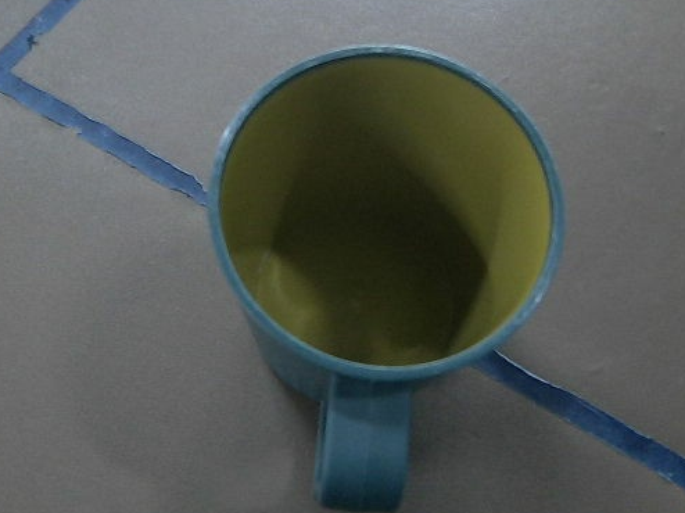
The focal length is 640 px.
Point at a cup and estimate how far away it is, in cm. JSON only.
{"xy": [384, 201], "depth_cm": 23.1}
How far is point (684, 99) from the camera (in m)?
0.289
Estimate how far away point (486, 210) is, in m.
0.194
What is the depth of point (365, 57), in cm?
16.8
